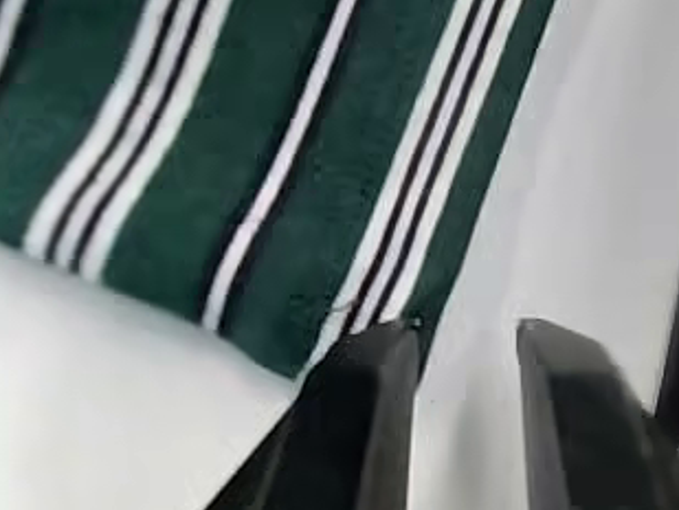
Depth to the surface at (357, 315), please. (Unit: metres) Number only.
0.112

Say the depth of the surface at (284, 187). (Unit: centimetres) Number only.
11.4

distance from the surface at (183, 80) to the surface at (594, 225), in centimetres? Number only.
7.8

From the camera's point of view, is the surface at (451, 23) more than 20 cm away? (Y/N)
N.

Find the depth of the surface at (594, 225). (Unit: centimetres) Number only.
12.2

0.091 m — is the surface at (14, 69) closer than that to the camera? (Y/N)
N.

